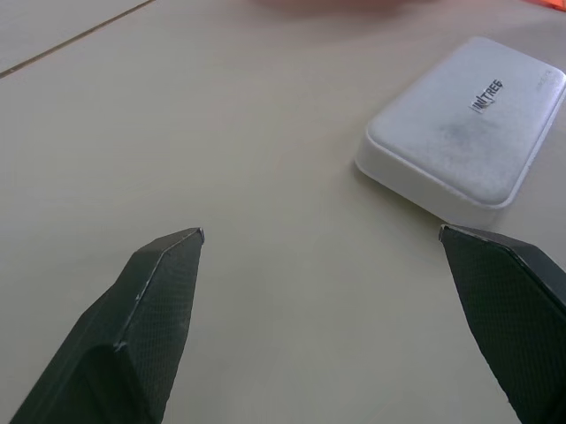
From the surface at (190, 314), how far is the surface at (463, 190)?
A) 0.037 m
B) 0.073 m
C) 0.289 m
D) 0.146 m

D)

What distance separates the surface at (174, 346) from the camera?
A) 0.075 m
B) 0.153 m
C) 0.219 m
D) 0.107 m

A)

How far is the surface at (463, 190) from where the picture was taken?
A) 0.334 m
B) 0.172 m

B)

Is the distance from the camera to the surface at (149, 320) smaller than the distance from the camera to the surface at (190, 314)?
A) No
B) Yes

B)

